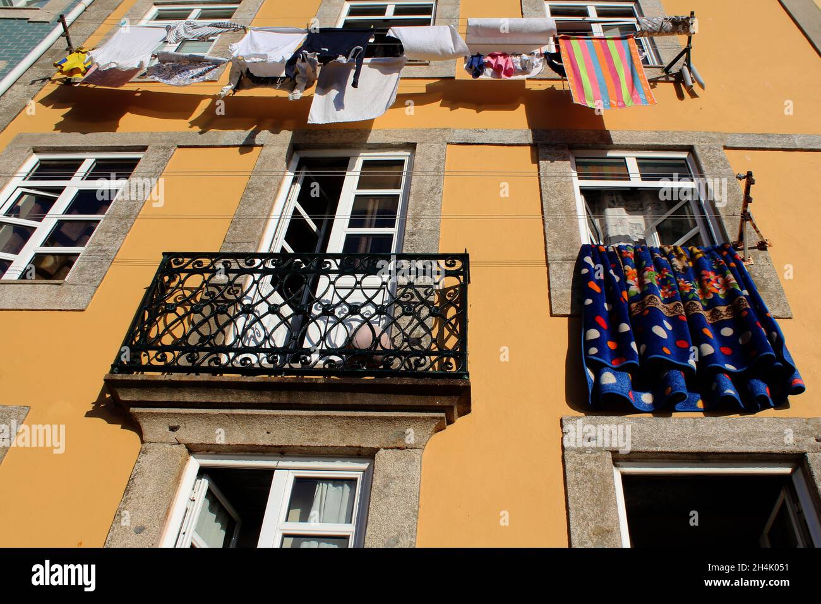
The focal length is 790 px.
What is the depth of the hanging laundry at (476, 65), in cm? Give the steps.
Opposite edges: (475, 54), (475, 79)
Physical size ≈ 22.4 cm
Apparent size = 79 − 54 = 25 px
Distance = focal length × physical size / apparent size = 790 × 22.4 / 25 = 707.8 cm
